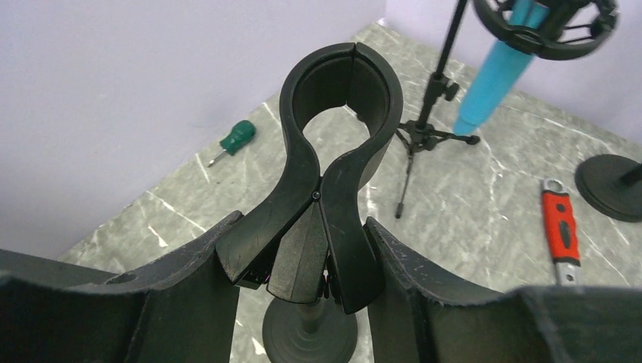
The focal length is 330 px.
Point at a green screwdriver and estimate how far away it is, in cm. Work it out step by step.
Location: (239, 138)
Endpoints: (208, 166), (251, 124)
Size in the image = √((251 − 208)² + (166 − 124)²) = 60 px
Real size ≈ 9.5 cm
Depth = focal length × real size / size in the image = 330 × 9.5 / 60 = 52.2 cm
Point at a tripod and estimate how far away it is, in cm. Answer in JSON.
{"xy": [424, 136], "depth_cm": 45.4}
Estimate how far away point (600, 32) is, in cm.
21.3
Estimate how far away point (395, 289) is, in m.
0.090
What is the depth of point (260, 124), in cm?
55.6
